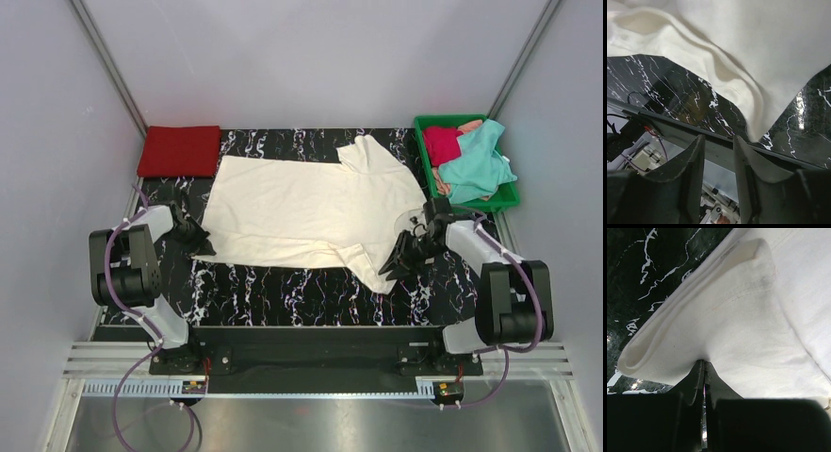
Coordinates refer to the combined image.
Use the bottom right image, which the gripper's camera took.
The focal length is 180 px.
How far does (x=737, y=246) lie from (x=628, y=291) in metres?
0.059

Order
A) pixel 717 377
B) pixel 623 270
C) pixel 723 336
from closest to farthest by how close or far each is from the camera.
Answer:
pixel 623 270
pixel 717 377
pixel 723 336

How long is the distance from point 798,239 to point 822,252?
0.075 feet

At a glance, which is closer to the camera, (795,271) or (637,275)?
(637,275)

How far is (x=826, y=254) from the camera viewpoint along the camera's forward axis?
4.56 inches

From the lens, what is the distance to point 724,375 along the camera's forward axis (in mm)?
170

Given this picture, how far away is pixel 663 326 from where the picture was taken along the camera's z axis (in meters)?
0.101

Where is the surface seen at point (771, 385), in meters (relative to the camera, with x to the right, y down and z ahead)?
(0.062, 0.054, 0.219)

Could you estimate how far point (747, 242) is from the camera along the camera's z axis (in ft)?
0.297

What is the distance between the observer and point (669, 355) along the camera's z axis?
0.391 feet

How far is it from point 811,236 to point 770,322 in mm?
56

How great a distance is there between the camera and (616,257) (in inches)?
2.99

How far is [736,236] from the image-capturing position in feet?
0.288

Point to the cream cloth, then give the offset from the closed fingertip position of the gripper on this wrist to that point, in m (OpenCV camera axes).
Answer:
[744, 321], offset (0.029, -0.033, -0.023)

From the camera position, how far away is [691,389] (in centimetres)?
8.5

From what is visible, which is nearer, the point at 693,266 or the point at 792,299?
the point at 693,266

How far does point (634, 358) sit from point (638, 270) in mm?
53

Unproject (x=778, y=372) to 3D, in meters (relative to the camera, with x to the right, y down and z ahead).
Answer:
(0.064, 0.035, 0.197)
